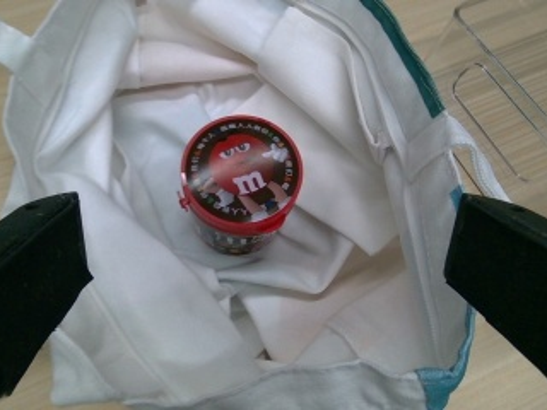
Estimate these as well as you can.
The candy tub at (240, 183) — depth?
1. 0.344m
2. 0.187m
2
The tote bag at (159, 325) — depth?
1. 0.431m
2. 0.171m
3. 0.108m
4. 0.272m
2
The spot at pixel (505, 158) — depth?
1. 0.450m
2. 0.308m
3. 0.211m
2
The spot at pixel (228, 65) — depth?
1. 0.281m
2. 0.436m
1
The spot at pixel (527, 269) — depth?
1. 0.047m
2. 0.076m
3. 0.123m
2
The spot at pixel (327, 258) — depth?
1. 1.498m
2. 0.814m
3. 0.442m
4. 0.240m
4
